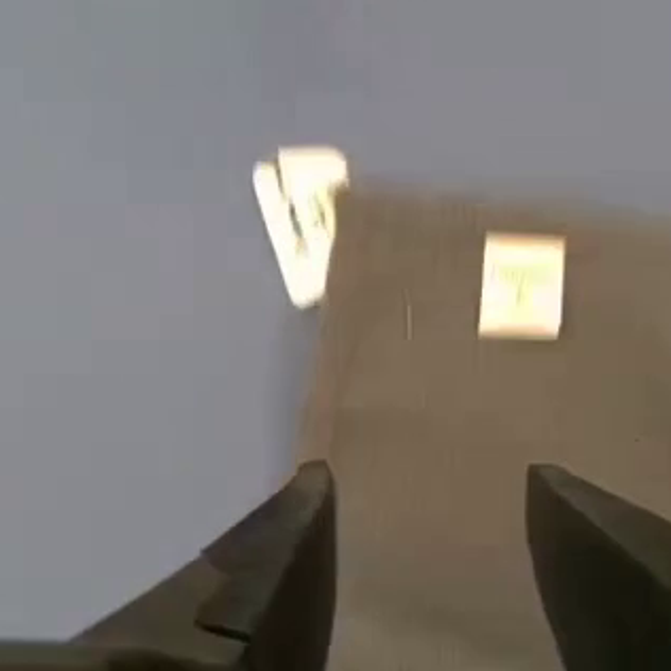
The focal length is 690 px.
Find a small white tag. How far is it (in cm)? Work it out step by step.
Pixel: (525, 257)
Opposite edges: (483, 284), (561, 289)
Span in pixels = sqrt((561 - 483)**2 + (289 - 284)**2) = 78 px
Real span ~ 2.4 cm
Depth = focal length * real span / span in pixels = 690 * 2.4 / 78 = 21.2 cm
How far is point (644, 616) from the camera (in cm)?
7.0
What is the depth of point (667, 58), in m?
0.236
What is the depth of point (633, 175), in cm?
22.3
